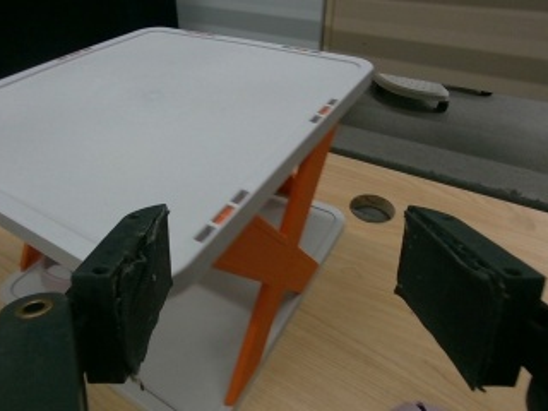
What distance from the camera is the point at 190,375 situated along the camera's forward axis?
0.874 feet

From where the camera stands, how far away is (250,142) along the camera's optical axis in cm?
20.4

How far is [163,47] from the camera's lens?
33.0 cm

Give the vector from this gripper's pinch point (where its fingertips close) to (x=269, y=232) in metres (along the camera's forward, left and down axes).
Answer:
(0.086, 0.005, 0.008)

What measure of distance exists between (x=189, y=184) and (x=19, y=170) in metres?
0.09

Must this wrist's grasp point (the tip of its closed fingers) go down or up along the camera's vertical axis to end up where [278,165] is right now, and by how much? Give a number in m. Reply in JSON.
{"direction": "up", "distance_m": 0.026}

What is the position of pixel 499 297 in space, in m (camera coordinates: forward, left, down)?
(0.067, -0.039, 0.016)

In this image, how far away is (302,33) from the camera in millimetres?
1485

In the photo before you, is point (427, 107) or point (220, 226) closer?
point (220, 226)

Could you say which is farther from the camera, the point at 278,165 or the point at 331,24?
the point at 331,24

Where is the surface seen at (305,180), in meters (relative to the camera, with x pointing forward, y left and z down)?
(0.234, -0.019, -0.016)

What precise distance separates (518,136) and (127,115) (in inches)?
75.12

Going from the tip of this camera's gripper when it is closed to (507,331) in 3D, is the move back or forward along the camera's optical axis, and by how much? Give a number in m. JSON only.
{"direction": "back", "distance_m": 0.045}

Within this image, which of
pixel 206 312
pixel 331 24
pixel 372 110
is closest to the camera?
pixel 206 312

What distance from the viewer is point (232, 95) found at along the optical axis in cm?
25.4

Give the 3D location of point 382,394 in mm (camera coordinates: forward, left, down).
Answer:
(269, -77, 135)

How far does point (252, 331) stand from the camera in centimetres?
23.9

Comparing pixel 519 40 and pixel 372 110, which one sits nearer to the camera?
pixel 519 40

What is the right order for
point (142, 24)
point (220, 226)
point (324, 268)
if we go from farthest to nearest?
point (142, 24)
point (324, 268)
point (220, 226)

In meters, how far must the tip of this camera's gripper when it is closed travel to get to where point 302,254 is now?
0.18

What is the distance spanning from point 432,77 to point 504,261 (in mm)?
1451

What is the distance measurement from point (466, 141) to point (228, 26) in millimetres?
1167

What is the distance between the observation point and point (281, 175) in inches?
7.38

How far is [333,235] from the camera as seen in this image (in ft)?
1.23

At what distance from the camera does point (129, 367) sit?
0.215ft

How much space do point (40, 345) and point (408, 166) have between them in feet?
5.23

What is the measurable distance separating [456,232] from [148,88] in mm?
240
